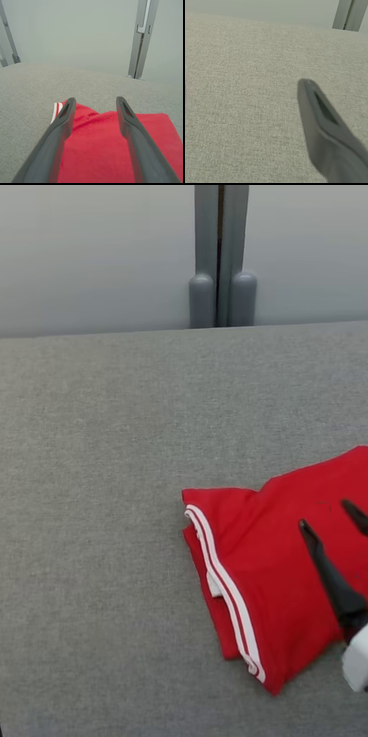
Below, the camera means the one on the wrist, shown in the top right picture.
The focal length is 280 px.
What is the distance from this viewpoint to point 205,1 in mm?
783

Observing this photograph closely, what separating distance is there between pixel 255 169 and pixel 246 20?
1.027 ft

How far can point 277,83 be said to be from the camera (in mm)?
329

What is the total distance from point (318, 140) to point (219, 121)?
194 mm

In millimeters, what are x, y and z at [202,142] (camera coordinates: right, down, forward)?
(-66, 45, 246)

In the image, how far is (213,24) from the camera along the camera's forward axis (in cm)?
45.0

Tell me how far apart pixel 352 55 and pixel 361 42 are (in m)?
0.064

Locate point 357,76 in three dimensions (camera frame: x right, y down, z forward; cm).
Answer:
(9.8, -1.9, 36.6)

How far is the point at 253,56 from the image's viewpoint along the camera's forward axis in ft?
1.221

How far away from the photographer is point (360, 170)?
2.94 inches

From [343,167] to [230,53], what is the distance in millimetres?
309

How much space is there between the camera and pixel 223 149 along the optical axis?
0.800 ft

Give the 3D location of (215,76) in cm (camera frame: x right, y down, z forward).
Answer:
(-7.2, -1.8, 32.3)

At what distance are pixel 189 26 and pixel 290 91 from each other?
0.220 m

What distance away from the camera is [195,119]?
26.4 centimetres

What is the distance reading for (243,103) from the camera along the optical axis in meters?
0.293

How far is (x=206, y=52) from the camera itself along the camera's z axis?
0.365m
